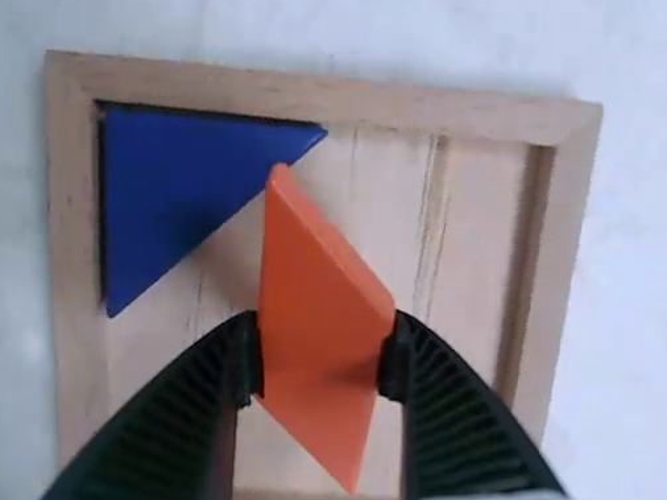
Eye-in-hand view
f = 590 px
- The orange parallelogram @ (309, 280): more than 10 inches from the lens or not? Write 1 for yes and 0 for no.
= 0
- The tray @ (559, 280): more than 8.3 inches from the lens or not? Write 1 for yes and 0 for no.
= 0
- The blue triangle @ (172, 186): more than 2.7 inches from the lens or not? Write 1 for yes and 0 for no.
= 1
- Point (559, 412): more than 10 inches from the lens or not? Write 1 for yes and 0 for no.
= 0
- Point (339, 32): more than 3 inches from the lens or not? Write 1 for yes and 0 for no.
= 1
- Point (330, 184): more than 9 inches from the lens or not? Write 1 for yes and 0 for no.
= 0
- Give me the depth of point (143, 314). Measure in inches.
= 5.8
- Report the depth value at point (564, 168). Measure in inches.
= 5.4
